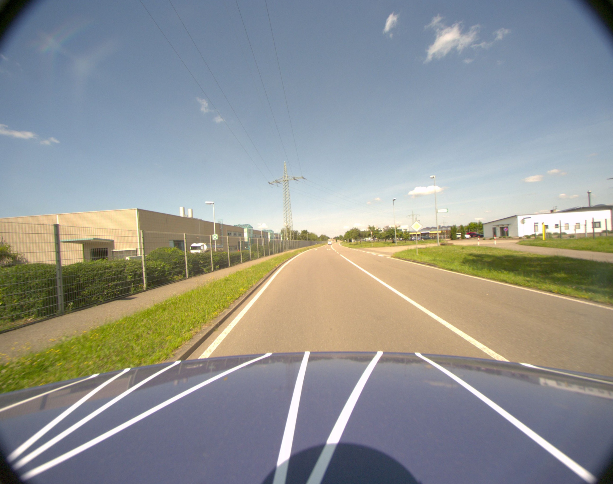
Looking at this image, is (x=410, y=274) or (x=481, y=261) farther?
(x=481, y=261)

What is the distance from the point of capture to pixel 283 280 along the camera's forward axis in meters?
9.49

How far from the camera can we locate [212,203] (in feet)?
83.4

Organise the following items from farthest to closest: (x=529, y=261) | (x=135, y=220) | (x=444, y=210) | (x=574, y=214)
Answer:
(x=574, y=214), (x=135, y=220), (x=444, y=210), (x=529, y=261)

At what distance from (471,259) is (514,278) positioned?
21.5ft

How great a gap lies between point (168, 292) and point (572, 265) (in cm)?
1635

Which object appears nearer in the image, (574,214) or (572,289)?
(572,289)

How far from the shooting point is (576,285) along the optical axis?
292 inches

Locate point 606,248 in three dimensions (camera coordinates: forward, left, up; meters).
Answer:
(13.54, -18.80, -0.26)

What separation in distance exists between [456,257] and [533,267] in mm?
5079

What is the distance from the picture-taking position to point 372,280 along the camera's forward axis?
8.83 metres

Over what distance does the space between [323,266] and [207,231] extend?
57525 millimetres

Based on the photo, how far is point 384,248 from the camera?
33.3 m

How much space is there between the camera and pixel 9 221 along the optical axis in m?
40.7

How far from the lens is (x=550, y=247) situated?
55.7 feet

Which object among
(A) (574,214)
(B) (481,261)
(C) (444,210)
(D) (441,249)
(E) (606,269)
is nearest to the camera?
(E) (606,269)

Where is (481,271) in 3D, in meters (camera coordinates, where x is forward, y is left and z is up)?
(9.10, -7.35, -1.15)

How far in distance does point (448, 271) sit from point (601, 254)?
33.4 ft

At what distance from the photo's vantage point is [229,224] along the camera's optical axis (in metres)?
78.7

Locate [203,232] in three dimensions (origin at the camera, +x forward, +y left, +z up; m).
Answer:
(60.74, 29.34, 3.42)

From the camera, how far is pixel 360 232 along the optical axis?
6549cm

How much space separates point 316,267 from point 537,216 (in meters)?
57.6

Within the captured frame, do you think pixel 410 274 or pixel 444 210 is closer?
pixel 410 274
